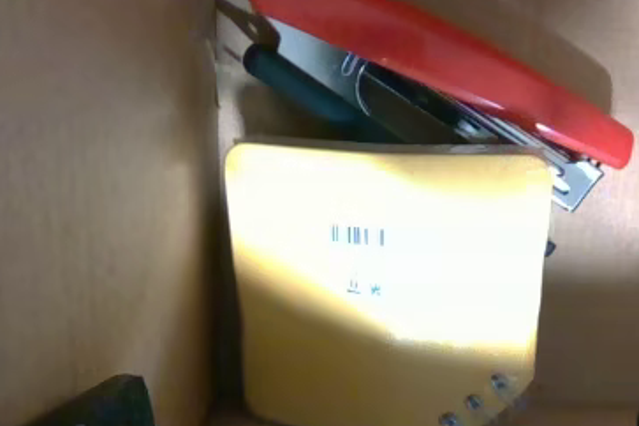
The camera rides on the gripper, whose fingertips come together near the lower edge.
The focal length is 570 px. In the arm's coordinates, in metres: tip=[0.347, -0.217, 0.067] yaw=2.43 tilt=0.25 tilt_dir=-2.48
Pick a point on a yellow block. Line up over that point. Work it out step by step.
Yellow block: pixel (391, 240)
Spot straight below the gripper: (376, 298)
Offset right in the picture: about 0.004 m
Offset up in the picture: about 0.015 m
Picture right, in the arm's axes = (cos(yaw), sin(yaw)) = (cos(2.43), sin(2.43)) = (-0.757, 0.653)
Picture up, in the arm's axes = (-sin(yaw), cos(yaw)) = (-0.653, -0.757)
Move = offset right * picture right + offset up * picture up = 0.004 * (-0.757, 0.653) + 0.015 * (-0.653, -0.757) = (-0.013, -0.009) m
Target = tip + move = (0.347, -0.217) + (-0.013, -0.009) = (0.334, -0.226) m
Distance to move = sqrt((-0.013)^2 + (-0.009)^2) = 0.016 m
Lined up before the move (within 0.02 m)? 0.016 < 0.02, so yes
